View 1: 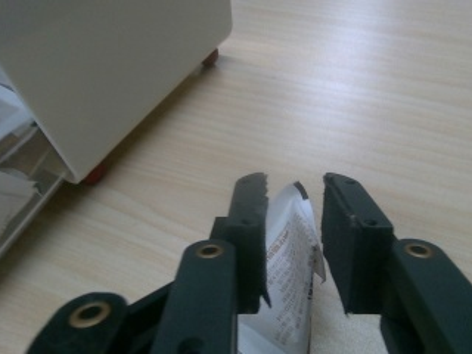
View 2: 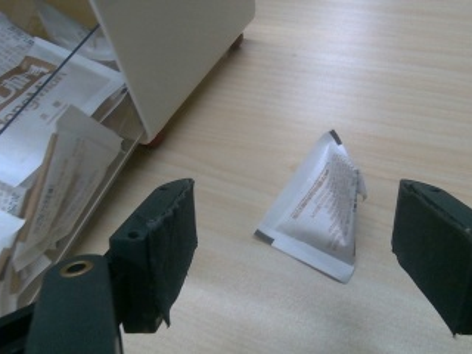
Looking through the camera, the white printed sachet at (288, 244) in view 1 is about twelve centimetres away.
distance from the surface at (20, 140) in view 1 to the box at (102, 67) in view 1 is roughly four centimetres
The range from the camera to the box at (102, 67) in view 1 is fourteen centimetres.
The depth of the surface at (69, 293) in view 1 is fourteen centimetres.
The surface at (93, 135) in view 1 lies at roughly fifteen centimetres from the camera.
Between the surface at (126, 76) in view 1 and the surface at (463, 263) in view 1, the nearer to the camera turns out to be the surface at (463, 263) in view 1.
